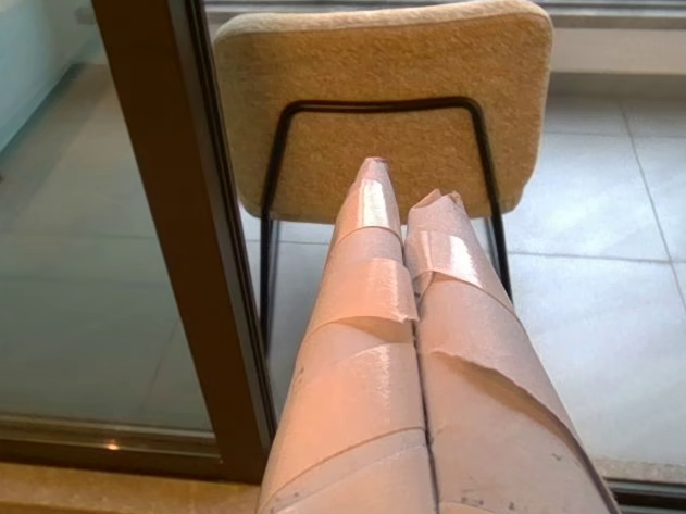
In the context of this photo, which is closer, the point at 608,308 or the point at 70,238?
the point at 70,238

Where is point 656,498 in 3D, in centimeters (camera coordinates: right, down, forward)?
(56.0, 43.3, 124.5)

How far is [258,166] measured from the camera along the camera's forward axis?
1231 mm

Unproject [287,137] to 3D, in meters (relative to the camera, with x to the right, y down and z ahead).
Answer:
(-0.091, -0.194, 1.167)

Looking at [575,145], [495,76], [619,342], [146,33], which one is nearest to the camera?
[146,33]

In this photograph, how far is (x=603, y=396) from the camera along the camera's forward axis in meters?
1.445

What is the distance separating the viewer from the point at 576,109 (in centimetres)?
226.9

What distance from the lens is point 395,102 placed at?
43.45 inches

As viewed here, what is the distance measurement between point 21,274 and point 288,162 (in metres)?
0.460

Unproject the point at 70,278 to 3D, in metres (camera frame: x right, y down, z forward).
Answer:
(-0.394, 0.033, 1.016)

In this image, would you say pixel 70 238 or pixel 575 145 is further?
pixel 575 145

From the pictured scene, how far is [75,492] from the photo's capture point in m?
1.263

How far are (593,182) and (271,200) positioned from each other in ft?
3.586

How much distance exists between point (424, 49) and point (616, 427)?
841 mm

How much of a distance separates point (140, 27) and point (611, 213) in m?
1.503

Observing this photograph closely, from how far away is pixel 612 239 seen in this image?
71.18 inches

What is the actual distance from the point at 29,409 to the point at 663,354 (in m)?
1.288

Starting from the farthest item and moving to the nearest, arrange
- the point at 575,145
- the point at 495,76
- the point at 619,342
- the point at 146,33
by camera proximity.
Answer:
the point at 575,145, the point at 619,342, the point at 495,76, the point at 146,33

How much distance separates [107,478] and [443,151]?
844 millimetres

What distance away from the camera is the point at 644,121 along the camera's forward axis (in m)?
2.199

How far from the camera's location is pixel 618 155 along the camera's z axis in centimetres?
207.3

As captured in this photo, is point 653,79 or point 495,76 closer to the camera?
point 495,76

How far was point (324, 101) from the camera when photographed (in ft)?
3.630
